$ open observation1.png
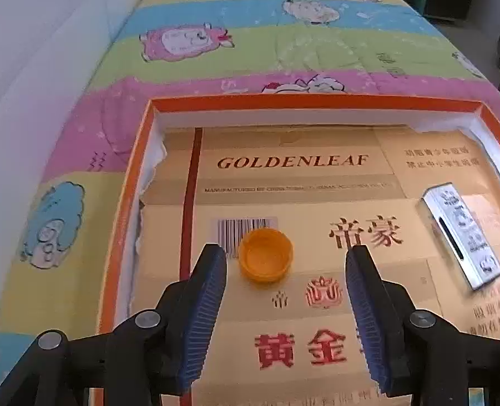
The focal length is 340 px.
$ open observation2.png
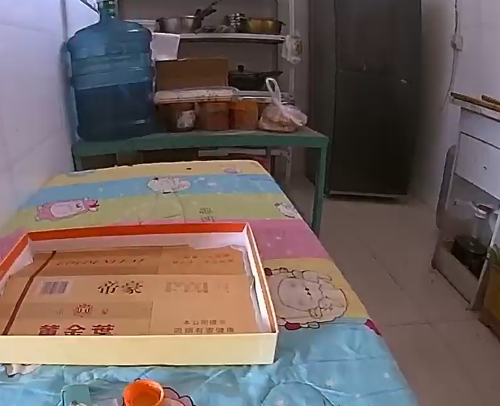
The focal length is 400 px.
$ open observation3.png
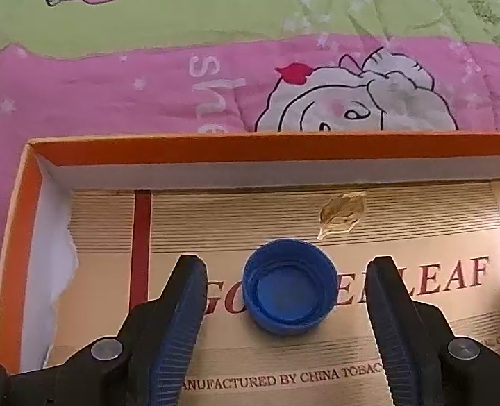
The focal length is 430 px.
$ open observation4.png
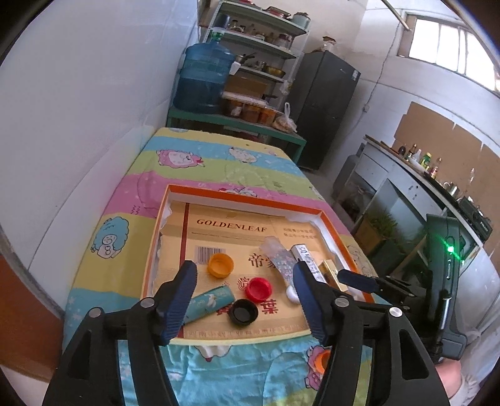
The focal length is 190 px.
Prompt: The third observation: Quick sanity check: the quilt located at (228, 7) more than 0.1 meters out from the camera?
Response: Yes

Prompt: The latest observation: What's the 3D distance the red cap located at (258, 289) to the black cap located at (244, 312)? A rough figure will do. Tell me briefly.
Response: I'd say 0.04 meters.

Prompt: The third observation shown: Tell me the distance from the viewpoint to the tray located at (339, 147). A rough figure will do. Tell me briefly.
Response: 0.15 meters or so.

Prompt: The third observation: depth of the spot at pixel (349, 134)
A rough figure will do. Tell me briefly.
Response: I'd estimate 0.14 meters.

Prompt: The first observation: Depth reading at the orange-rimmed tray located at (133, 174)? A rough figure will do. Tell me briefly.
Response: Estimated at 0.21 meters.

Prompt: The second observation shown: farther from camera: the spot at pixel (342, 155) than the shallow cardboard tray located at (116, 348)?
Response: Yes

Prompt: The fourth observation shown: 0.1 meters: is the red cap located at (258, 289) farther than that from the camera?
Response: Yes

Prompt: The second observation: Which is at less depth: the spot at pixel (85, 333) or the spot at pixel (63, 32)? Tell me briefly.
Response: The spot at pixel (85, 333) is nearer.

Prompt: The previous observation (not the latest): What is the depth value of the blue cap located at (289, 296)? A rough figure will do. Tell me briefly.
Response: It's about 0.14 meters away.

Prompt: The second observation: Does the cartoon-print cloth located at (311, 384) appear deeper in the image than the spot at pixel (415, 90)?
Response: No

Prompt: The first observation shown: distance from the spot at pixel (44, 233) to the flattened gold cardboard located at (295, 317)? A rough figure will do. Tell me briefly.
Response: Approximately 0.18 meters.

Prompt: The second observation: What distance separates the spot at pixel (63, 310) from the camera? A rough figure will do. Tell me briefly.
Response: The spot at pixel (63, 310) sits about 0.36 meters away.

